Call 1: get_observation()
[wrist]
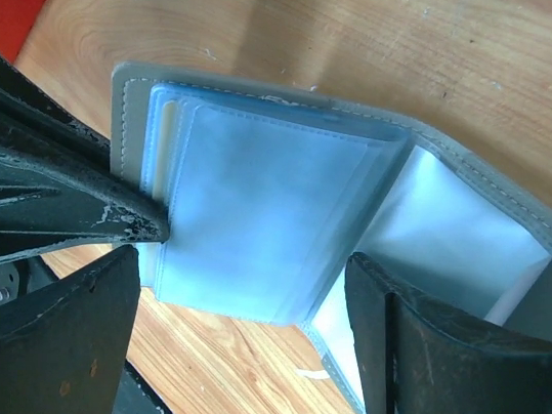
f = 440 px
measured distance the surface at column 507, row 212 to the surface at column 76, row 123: 4.8 inches.
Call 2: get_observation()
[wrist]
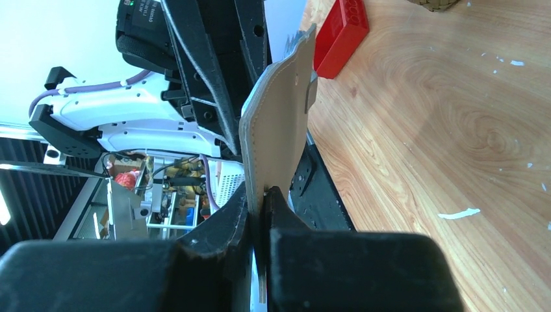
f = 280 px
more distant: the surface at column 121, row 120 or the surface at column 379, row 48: The surface at column 121, row 120.
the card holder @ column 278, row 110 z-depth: 5.0 inches.
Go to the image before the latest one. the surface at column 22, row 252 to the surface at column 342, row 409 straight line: 5.5 inches.
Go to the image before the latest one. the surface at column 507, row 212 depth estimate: 4.4 inches.
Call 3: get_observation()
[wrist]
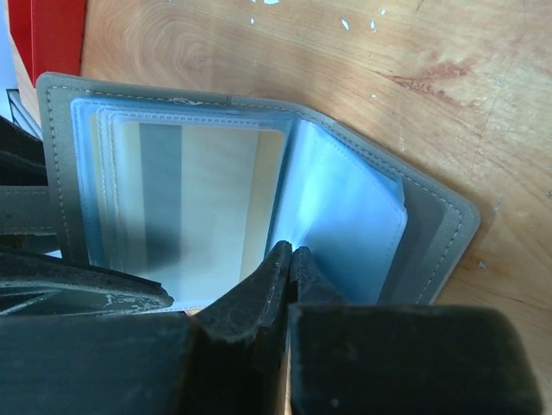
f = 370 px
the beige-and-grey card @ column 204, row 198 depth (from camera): 5.6 inches.
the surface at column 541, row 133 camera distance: 3.2 inches.
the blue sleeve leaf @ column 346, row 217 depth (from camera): 4.7 inches.
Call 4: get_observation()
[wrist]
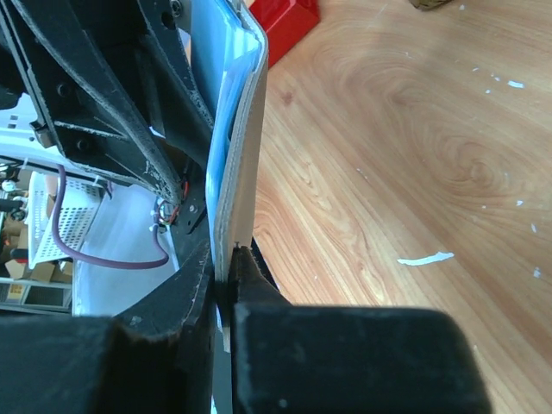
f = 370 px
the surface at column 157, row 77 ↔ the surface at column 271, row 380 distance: 7.0 inches.
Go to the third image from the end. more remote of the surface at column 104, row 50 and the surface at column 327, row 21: The surface at column 104, row 50.
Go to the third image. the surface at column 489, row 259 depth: 3.9 inches.
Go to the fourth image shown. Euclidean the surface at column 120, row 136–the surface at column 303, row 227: 7.1 inches.
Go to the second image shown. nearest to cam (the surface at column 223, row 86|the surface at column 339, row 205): The surface at column 223, row 86.
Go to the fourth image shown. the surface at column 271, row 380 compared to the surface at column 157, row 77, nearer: The surface at column 271, row 380.
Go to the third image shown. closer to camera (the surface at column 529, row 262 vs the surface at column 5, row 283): The surface at column 529, row 262.
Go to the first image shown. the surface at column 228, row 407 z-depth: 9.1 inches.
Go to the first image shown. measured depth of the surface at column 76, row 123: 5.1 inches.
